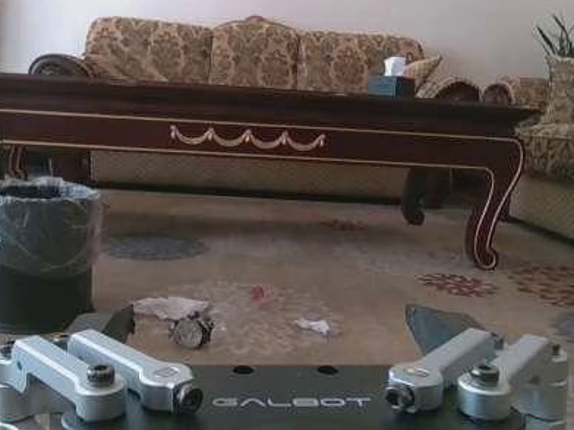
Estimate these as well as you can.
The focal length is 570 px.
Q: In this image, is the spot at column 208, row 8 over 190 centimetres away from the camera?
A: yes
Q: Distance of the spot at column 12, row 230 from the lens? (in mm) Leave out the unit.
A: 1017
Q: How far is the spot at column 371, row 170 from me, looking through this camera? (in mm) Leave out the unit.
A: 2910
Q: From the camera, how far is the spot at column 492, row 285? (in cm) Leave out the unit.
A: 163.0
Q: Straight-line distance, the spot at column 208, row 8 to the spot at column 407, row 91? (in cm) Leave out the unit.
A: 205.3
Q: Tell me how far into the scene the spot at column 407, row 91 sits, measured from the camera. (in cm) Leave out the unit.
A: 198.3
